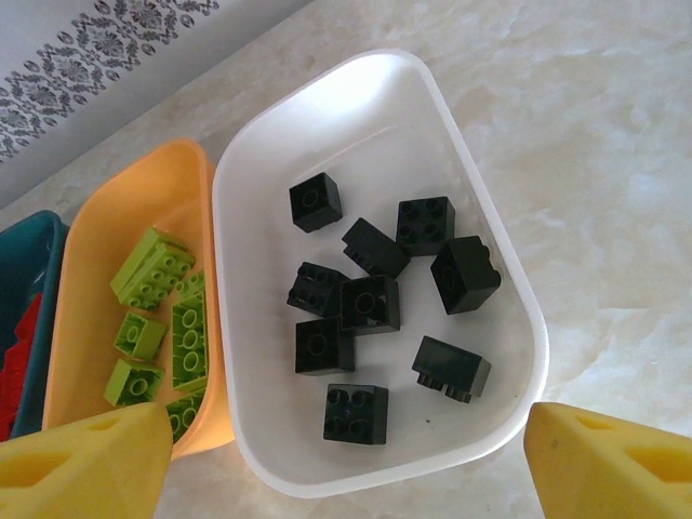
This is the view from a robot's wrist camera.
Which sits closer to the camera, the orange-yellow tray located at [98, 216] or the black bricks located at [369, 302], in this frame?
The black bricks, by the look of it.

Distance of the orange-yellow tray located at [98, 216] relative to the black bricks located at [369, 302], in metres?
roughly 0.277 m

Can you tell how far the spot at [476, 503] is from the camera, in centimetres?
Approximately 21.6 cm.

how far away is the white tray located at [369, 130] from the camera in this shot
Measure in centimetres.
Maybe 31.8 cm.

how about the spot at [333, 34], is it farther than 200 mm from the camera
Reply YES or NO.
YES.

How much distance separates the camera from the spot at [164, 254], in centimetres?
34.9 cm or so.

